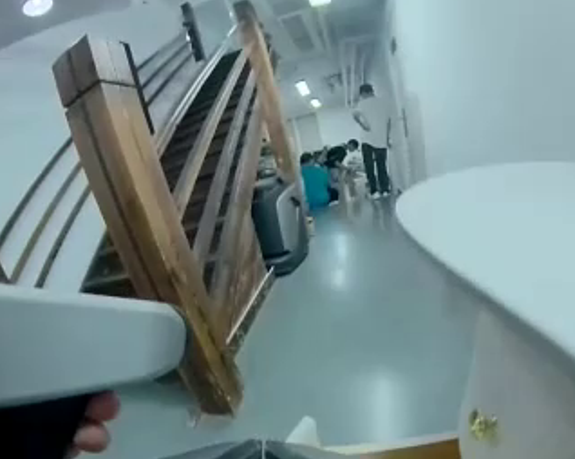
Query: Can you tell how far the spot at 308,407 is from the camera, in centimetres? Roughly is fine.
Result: Roughly 93 centimetres from the viewpoint.
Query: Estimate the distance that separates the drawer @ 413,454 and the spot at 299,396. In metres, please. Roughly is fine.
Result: 0.77 metres or so.
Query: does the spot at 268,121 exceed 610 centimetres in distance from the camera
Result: No
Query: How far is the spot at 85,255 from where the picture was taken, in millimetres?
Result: Close to 1871 millimetres.
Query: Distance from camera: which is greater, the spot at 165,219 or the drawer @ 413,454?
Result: The spot at 165,219, by depth.
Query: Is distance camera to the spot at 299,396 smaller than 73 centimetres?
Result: No
